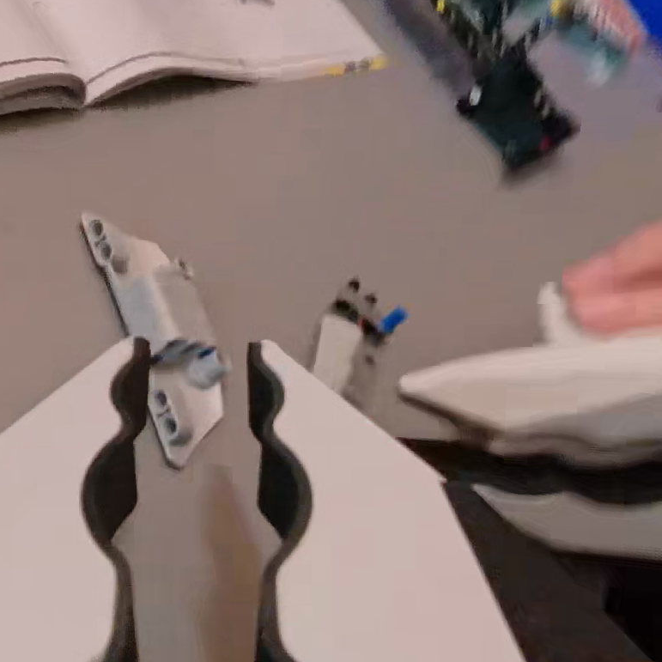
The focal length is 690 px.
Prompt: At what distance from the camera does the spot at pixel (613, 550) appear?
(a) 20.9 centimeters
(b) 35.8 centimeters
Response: (a)

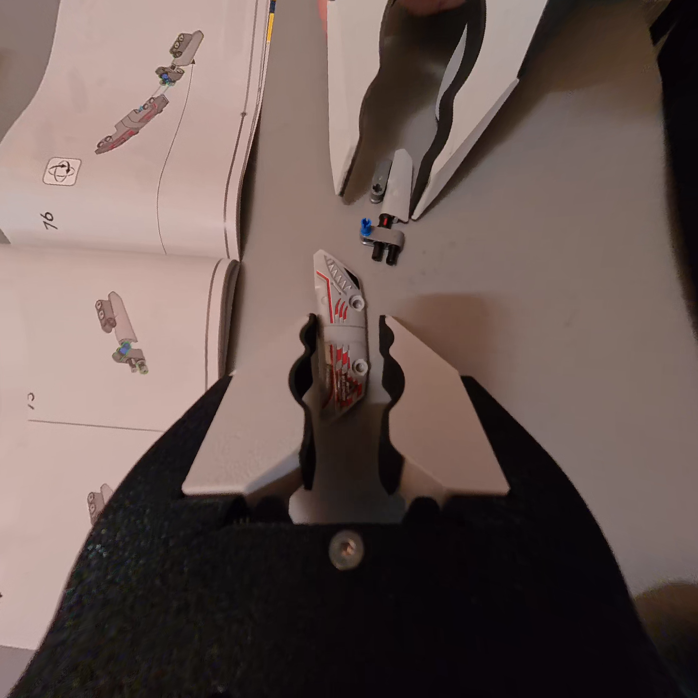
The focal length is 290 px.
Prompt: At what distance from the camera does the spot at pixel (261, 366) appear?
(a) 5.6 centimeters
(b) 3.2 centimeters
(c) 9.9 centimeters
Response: (c)

